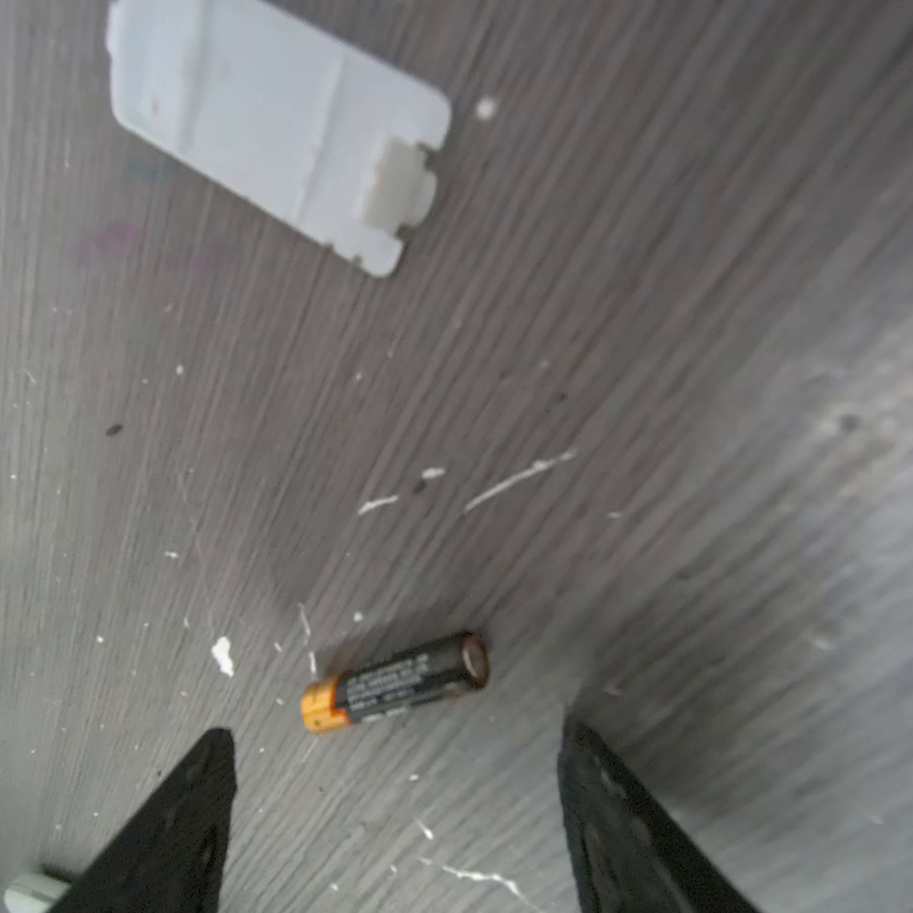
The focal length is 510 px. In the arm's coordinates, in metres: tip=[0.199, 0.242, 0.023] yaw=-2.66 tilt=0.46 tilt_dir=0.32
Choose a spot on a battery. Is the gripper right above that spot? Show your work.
Battery: pixel (441, 670)
Spot straight below the gripper: (412, 720)
Offset right in the image ≈ 0.006 m
Offset up in the image ≈ 0.013 m
Image right, in the arm's axes = (cos(yaw), sin(yaw)) = (cos(-2.66), sin(-2.66)) = (-0.886, -0.463)
Image up, in the arm's axes = (-sin(yaw), cos(yaw)) = (0.463, -0.886)
Move = offset right × image right + offset up × image up = 0.006 × (-0.886, -0.463) + 0.013 × (0.463, -0.886) = (0.001, -0.014) m
Target = tip + move = (0.199, 0.242) + (0.001, -0.014) = (0.200, 0.228) m
Distance to move = √(0.001² + (-0.014)²) = 0.014 m
Lined up (within 0.02 m)? 0.014 < 0.02, so yes
